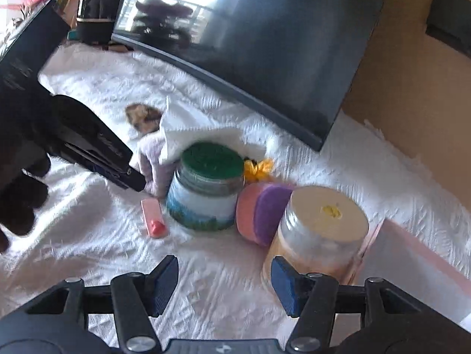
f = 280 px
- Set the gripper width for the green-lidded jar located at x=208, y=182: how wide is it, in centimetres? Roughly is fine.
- Something like 7 cm.
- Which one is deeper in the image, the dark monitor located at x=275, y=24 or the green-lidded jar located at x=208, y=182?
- That would be the dark monitor.
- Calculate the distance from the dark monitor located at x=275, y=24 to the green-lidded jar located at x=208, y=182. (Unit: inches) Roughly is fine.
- ~10 in
